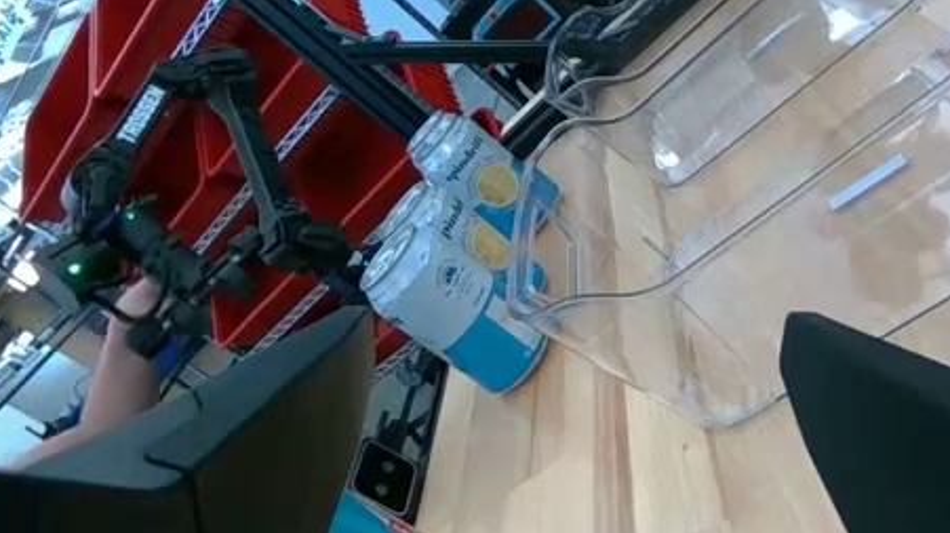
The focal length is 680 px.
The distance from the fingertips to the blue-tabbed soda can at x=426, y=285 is 12.7 in.
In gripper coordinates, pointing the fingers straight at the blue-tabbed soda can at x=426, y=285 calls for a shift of 2.6 in left and 5.4 in down.
